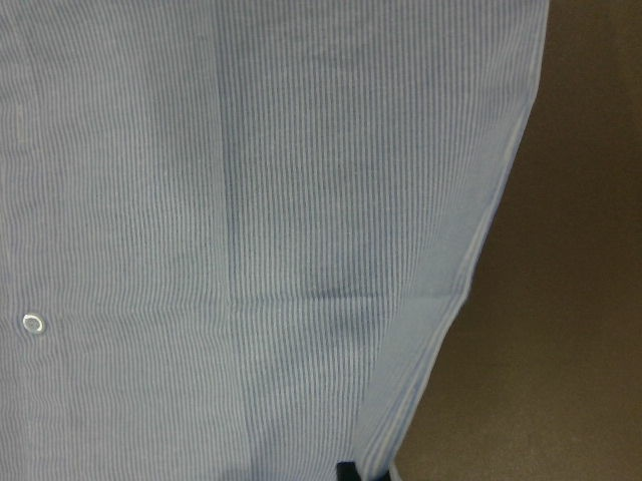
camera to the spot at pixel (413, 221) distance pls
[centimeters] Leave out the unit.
21.7
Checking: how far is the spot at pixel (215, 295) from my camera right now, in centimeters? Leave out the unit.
23.1
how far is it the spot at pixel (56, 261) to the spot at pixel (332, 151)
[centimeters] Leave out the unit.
15.6
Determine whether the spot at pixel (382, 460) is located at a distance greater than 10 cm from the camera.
yep
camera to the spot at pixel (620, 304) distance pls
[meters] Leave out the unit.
0.206
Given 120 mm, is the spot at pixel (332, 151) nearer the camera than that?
nope
